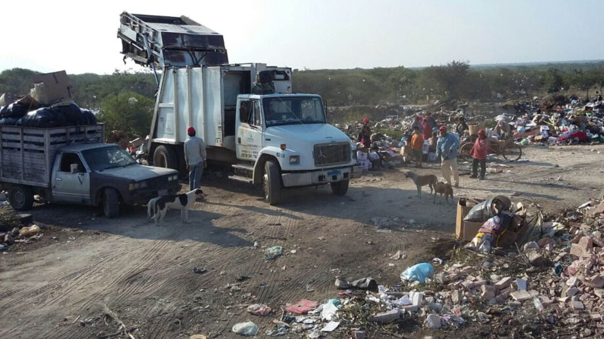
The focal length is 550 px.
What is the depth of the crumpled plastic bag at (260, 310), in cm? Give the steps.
Edge pixels: (246, 308), (271, 310)
Physical span ≈ 27.9 cm
Apparent span = √((271 − 246)² + (310 − 308)²) = 25 px
Distance from the camera = focal length × physical span ÷ apparent span = 550 × 27.9 ÷ 25 = 613.8 cm
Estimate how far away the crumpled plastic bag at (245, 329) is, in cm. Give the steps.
Edge pixels: (231, 329), (259, 329)
Physical span ≈ 28.6 cm
Apparent span = 259 − 231 = 28 px
Distance from the camera = focal length × physical span ÷ apparent span = 550 × 28.6 ÷ 28 = 561.8 cm
